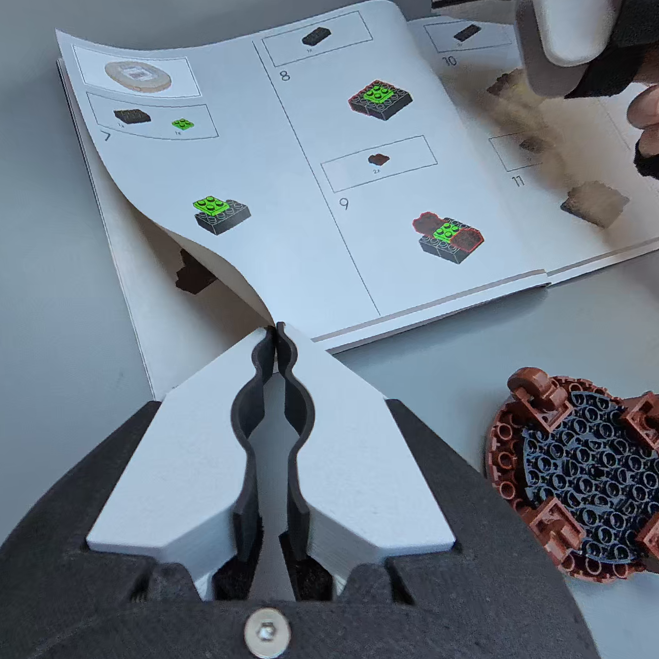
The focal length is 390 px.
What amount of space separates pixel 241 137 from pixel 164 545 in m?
0.187

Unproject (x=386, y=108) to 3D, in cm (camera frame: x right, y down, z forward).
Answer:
(2.7, -11.5, 22.3)

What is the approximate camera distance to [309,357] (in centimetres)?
11.2

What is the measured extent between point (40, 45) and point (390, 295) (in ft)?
0.676

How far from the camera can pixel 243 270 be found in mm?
165

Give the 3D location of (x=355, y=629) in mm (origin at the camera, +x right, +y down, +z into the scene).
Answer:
(3, 39, 48)

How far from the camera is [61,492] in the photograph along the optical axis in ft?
0.211

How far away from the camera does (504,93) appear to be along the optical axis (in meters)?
0.254

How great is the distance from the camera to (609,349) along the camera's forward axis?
0.684ft

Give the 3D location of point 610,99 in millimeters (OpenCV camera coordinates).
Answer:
(165, -137, 276)

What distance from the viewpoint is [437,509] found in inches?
2.77

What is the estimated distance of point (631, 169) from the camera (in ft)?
0.850

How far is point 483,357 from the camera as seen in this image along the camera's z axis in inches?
7.40

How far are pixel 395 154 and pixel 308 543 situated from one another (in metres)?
0.194

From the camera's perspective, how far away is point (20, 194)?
0.154 m

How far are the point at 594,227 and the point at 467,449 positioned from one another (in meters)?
0.147
